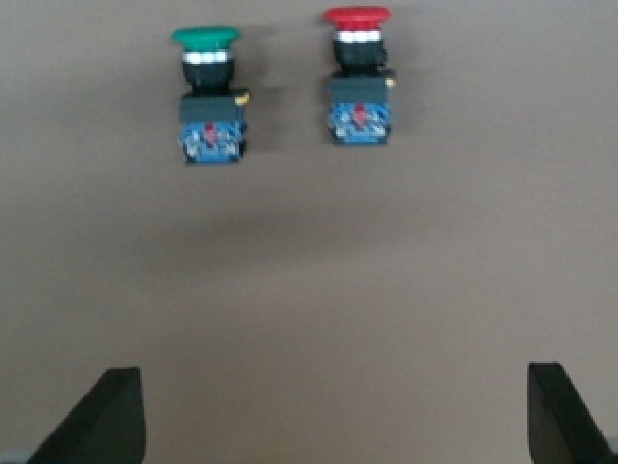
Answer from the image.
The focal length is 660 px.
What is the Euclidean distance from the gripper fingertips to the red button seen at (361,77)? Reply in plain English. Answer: The red button seen at (361,77) is 23.4 centimeters away.
